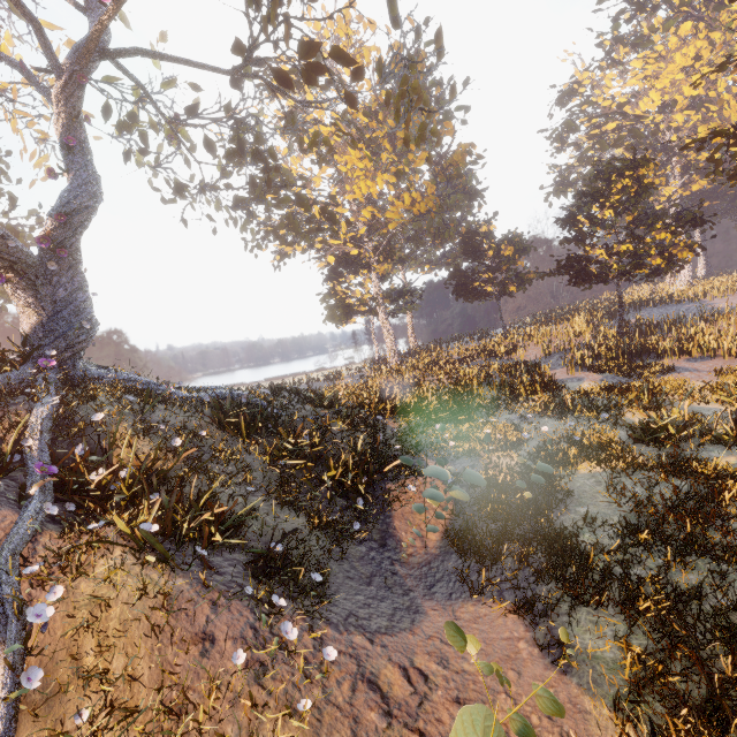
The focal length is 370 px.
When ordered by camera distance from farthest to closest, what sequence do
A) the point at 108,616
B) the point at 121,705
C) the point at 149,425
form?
the point at 149,425 > the point at 108,616 > the point at 121,705

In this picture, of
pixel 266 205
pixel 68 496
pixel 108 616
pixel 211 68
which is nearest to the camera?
pixel 108 616

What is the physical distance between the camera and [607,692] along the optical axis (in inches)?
205

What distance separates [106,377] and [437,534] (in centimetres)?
1013

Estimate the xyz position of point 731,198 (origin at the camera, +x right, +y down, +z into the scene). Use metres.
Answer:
(48.96, -22.89, 49.66)

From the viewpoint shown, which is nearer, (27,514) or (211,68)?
(27,514)

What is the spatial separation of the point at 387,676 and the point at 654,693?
12.0 ft

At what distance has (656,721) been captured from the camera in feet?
15.6

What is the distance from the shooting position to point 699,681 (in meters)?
4.85

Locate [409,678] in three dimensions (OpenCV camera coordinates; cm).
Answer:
(60, 456, 541)

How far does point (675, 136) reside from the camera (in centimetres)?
4188

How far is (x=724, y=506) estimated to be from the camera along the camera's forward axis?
24.6 ft

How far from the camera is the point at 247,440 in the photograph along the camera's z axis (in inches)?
404

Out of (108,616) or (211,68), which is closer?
(108,616)

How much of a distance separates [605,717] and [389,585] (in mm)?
3853

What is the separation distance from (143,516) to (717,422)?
15231 mm

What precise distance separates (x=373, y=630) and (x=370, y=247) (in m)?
34.5

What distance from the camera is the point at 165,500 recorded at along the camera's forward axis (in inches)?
254

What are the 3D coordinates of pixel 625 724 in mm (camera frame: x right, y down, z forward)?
(3208, 4443, 4594)

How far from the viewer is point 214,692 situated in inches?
165

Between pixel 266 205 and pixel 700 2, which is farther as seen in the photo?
pixel 700 2

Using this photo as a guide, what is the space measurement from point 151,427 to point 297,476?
12.7 ft

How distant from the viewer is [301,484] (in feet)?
31.8
